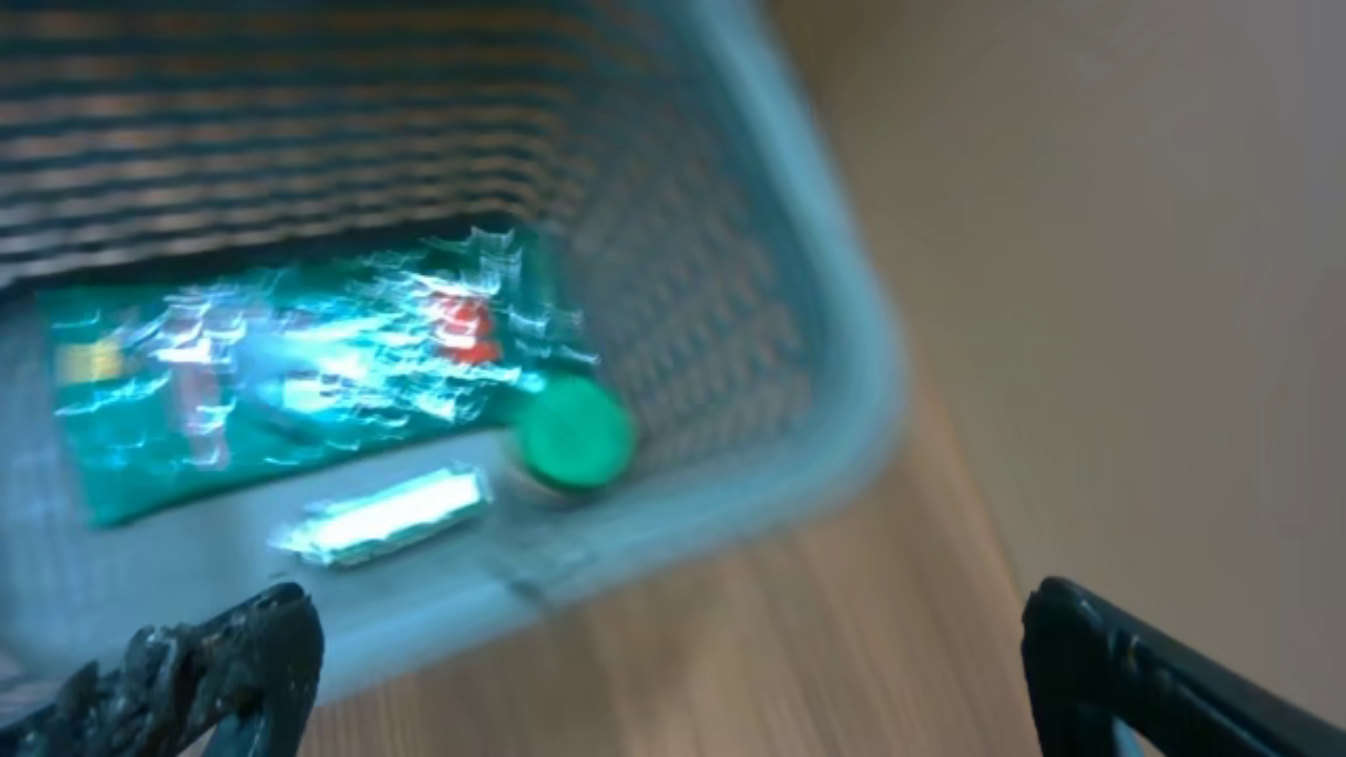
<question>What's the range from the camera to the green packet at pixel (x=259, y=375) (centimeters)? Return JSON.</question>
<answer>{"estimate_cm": 41.2}</answer>
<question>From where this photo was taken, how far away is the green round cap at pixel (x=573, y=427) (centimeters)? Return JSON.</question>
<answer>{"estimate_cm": 40.2}</answer>
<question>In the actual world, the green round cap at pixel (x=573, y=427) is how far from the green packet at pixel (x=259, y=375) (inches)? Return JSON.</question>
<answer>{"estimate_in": 7.7}</answer>
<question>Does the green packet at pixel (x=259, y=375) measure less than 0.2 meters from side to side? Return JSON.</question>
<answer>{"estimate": true}</answer>
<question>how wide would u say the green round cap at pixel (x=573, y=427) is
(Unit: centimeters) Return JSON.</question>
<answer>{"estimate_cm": 6.7}</answer>
